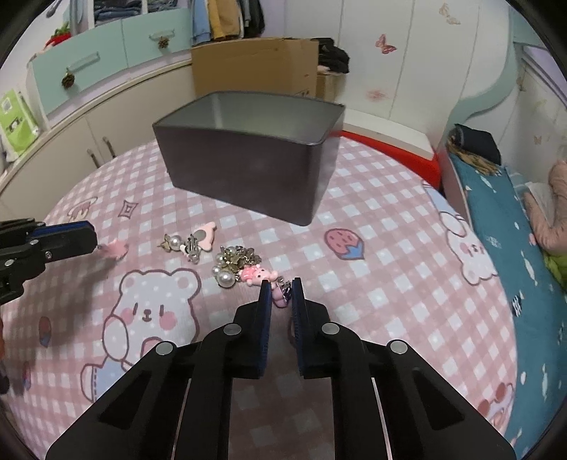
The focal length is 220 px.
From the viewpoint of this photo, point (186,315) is 12.2 centimetres away.
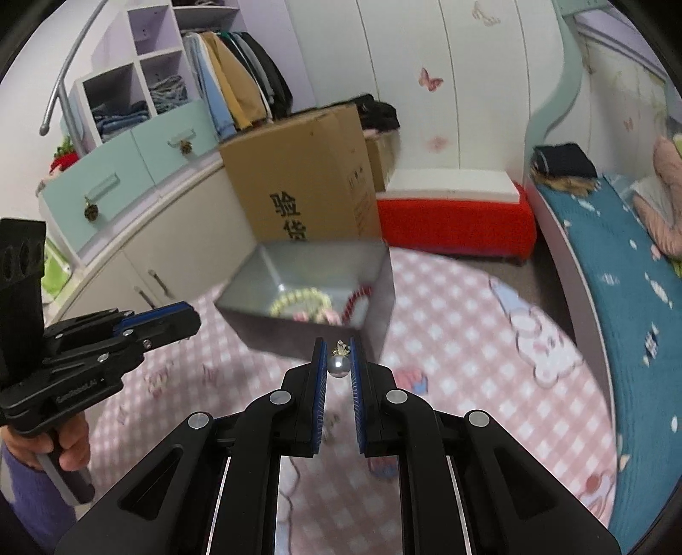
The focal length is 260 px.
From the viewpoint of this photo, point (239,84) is 83.0 centimetres away.
